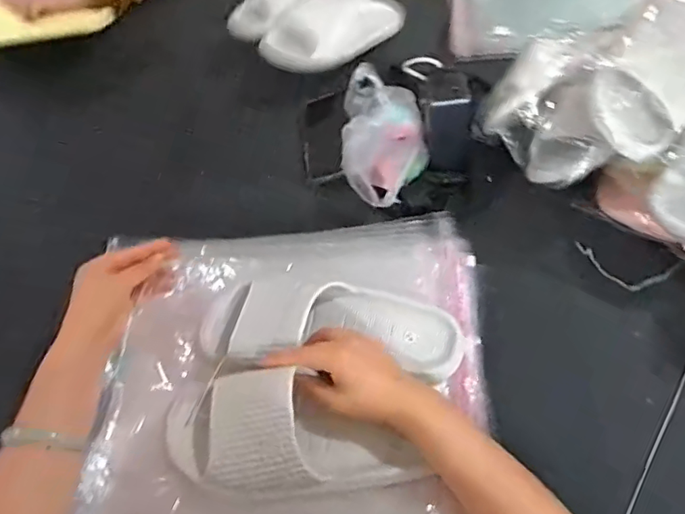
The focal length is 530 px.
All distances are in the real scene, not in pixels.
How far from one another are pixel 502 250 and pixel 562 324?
114mm

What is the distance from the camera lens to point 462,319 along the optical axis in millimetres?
574

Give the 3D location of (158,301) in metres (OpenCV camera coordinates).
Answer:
(-0.197, 0.049, 0.591)

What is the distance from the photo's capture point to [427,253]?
0.603 m

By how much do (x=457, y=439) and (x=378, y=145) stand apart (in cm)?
39.0

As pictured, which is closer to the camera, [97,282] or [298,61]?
[97,282]

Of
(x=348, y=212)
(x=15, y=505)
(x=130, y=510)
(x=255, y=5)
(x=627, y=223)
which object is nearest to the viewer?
(x=15, y=505)

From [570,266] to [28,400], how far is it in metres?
0.574

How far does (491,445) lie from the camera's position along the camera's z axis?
46.8 centimetres

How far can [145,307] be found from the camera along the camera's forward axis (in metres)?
0.586

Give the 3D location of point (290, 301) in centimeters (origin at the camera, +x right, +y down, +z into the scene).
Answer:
(-5.7, 5.0, 60.0)

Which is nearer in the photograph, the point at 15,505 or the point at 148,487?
the point at 15,505

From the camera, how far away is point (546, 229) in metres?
0.639

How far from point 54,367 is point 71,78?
0.609 m

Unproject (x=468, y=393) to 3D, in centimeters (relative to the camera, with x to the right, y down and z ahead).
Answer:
(13.0, 14.0, 53.5)

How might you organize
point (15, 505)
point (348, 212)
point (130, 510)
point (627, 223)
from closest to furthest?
1. point (15, 505)
2. point (130, 510)
3. point (627, 223)
4. point (348, 212)

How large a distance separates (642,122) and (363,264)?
33.5cm

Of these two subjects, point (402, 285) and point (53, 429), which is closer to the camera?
point (53, 429)

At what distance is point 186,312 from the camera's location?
60.6 centimetres

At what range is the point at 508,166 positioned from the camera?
668 mm

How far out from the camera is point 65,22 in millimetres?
937

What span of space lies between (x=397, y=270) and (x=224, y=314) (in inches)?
7.80

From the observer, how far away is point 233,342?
1.848ft
